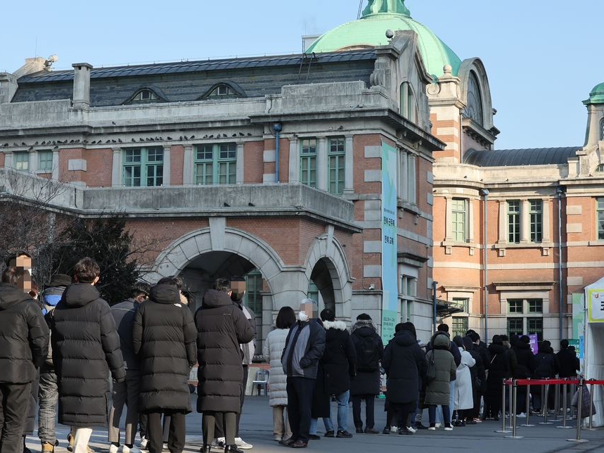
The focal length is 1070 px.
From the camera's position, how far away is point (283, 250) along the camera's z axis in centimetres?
2443

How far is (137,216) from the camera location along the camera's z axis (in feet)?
82.2

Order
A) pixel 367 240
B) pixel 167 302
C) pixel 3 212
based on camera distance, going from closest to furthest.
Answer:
1. pixel 167 302
2. pixel 3 212
3. pixel 367 240

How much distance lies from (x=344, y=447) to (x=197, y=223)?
1241 cm

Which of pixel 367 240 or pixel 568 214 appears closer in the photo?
pixel 367 240

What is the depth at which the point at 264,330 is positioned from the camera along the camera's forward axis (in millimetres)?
24843

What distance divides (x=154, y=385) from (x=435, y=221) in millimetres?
37391

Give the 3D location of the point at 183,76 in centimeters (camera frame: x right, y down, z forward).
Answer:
(-402, -511, 3637)

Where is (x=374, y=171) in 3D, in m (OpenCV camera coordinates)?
(2.19, -1.67, 32.22)

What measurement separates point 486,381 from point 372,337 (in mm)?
5765

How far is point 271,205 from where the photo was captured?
969 inches

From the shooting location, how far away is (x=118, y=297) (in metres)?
23.6

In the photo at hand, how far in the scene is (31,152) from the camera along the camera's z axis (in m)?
35.2

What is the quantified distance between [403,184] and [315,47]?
52.8 ft

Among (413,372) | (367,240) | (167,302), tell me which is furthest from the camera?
(367,240)

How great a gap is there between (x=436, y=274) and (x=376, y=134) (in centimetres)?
1520

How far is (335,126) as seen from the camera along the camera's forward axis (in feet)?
107

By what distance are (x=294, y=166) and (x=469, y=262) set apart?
16.3 meters

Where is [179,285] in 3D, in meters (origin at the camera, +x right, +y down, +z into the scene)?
(-1.23, 0.60, 10.71)

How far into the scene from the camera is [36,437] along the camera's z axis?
1273 centimetres

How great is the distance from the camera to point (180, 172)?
112 feet

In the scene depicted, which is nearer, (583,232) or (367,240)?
(367,240)
